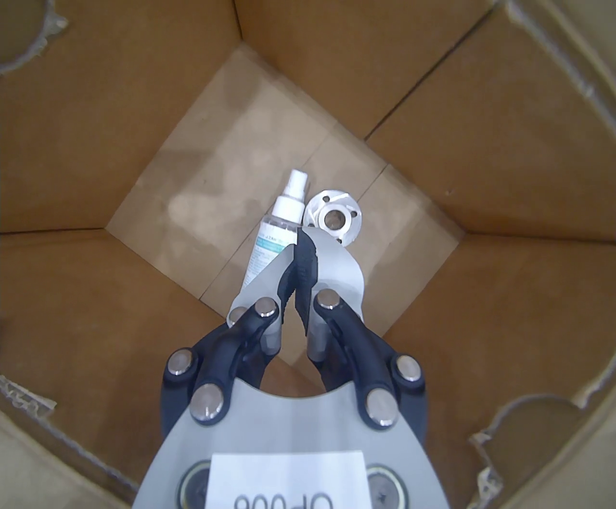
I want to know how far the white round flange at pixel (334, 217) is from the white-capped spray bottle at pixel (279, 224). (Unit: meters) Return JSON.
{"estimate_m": 0.061}
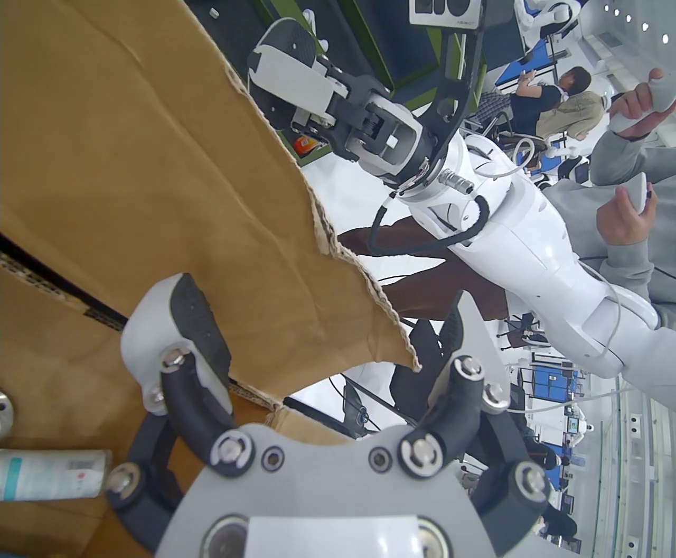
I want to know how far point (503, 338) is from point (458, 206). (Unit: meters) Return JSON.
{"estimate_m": 5.086}
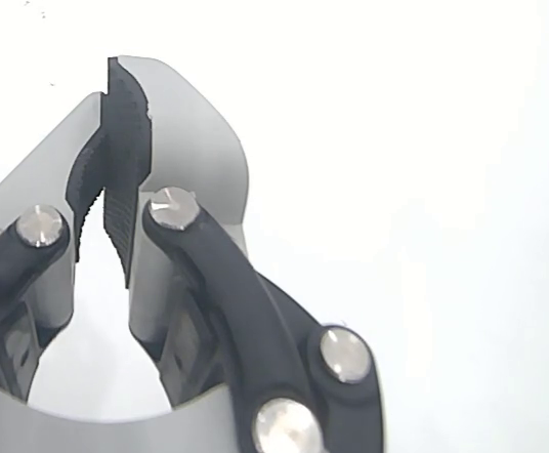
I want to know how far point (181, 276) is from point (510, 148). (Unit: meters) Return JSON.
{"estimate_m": 0.299}
